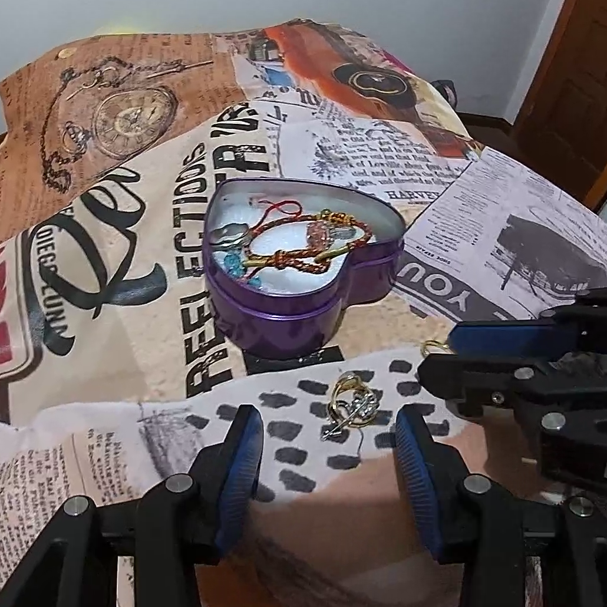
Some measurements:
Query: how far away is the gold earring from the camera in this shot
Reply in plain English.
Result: Roughly 13.5 cm.
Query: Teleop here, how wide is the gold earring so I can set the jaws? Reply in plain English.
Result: I'd put it at 1.9 cm.
